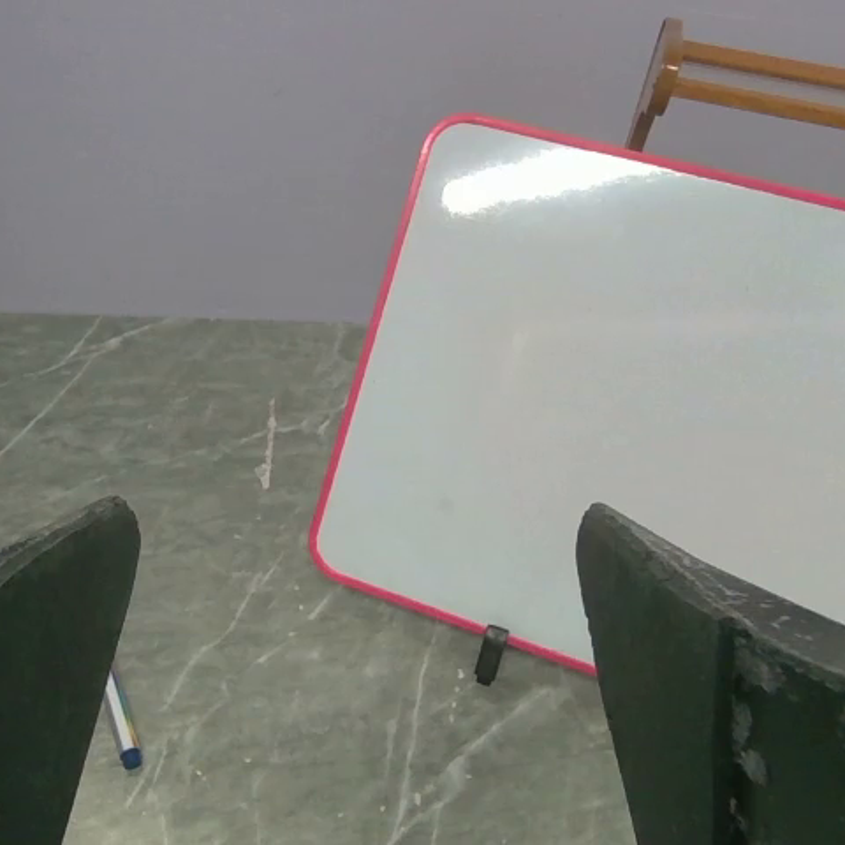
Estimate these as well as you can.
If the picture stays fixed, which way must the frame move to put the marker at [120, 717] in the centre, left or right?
Left
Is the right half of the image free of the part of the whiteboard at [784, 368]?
No
